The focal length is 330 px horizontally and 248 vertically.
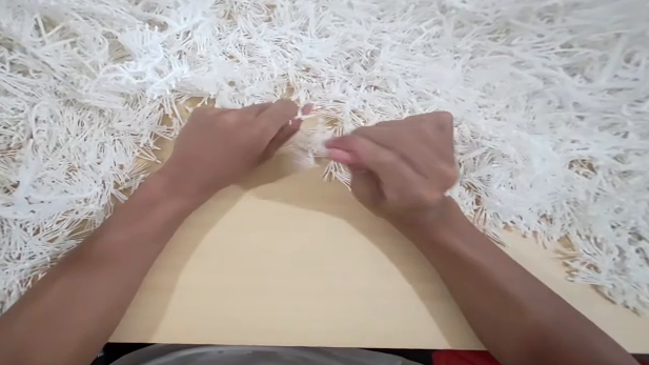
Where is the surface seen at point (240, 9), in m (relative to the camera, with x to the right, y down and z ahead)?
(-0.084, -0.232, 0.320)

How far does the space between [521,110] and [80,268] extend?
419mm

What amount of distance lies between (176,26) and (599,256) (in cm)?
47.4

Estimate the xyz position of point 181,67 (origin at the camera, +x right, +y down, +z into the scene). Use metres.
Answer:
(-0.116, -0.126, 0.252)

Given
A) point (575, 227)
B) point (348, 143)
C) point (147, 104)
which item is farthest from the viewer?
point (575, 227)

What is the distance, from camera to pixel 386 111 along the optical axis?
0.335 m

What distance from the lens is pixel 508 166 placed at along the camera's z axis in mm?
348

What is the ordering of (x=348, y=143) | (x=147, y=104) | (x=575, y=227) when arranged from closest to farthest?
(x=348, y=143) < (x=147, y=104) < (x=575, y=227)

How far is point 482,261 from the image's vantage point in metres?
0.290

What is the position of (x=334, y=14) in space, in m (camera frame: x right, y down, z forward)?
(0.009, -0.213, 0.324)

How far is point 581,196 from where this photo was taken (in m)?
0.370

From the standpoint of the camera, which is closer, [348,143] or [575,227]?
[348,143]

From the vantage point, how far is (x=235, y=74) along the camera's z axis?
0.286m

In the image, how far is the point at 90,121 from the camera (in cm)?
25.3

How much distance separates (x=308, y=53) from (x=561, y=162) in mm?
270

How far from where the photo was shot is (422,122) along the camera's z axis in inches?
8.24

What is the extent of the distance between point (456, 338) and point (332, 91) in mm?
308

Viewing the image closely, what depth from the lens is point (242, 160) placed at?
0.240 meters

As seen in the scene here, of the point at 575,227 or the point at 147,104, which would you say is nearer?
the point at 147,104

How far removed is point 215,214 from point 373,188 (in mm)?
136

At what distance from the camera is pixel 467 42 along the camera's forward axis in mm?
346

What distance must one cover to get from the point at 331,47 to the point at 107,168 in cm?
25.5
